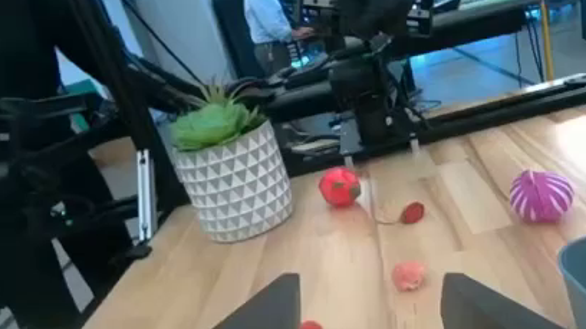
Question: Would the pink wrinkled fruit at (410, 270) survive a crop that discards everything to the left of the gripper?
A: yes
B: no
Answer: A

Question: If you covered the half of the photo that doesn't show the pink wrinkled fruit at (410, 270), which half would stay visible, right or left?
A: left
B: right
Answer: B

